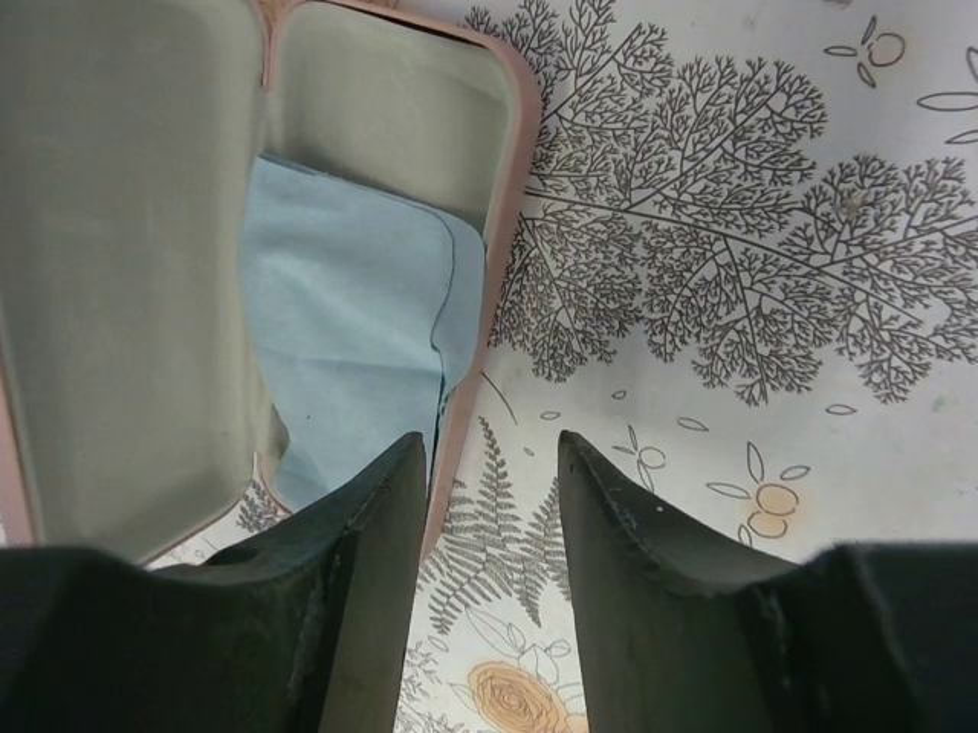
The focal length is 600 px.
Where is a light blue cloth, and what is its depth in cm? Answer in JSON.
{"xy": [361, 278], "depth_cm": 16.0}
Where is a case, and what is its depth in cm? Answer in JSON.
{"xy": [141, 110], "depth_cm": 13.6}
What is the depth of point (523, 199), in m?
0.147
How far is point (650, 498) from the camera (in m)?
0.099
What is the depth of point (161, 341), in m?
0.163
